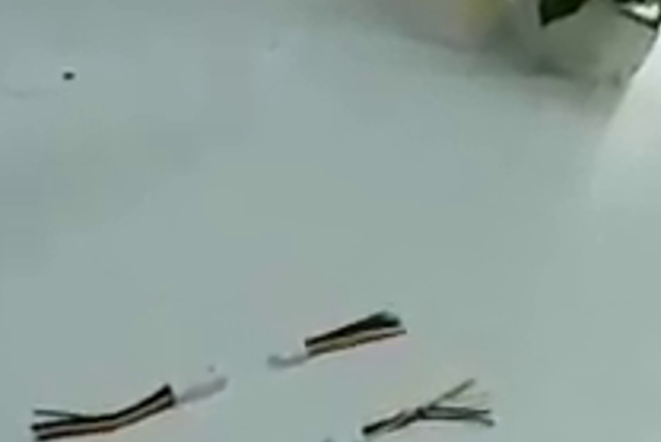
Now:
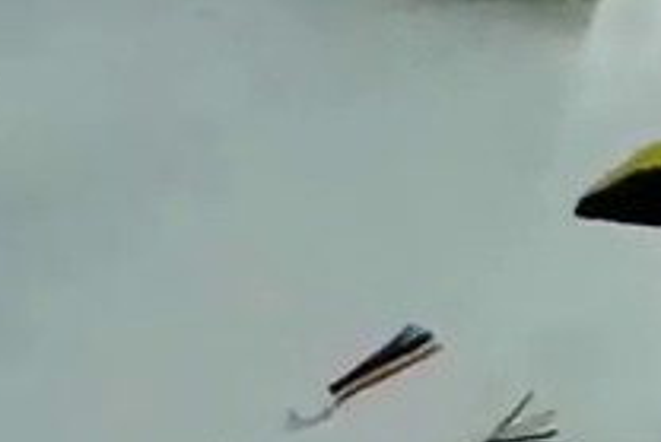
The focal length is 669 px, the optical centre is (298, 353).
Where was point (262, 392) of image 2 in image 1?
[252, 336]
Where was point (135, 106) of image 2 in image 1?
[194, 111]
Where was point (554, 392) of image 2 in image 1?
[493, 381]
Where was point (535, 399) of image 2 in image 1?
[476, 383]
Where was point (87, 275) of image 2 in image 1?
[131, 229]
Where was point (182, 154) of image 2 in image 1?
[226, 154]
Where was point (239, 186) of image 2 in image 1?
[268, 185]
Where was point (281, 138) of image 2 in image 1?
[311, 155]
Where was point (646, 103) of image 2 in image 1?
[649, 178]
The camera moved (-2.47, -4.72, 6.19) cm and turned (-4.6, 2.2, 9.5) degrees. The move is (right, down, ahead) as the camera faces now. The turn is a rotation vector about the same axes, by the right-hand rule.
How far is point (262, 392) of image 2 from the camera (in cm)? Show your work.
Match in image 1: (252, 336)
Lens distortion: small
Corrected for the turn = (252, 336) rotated by (4.6, -2.2, -9.5) degrees = (219, 292)
Disparity in y = 292 - 392 = -100 px
Pixels from centre = 292 - 353 = -61 px
Depth = (focal length × move down - pixels from centre × move ahead) / disparity = (669 × (-4.72) - (-61) × 6.19) / (-100) = (-3157.68 - (-377.59)) / (-100) = -2780.09 / (-100) = 27.8 cm
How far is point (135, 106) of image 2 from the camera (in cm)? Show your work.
Match in image 1: (194, 111)
Lens distortion: too large to triangulate
Depth ≈ 40.8 cm
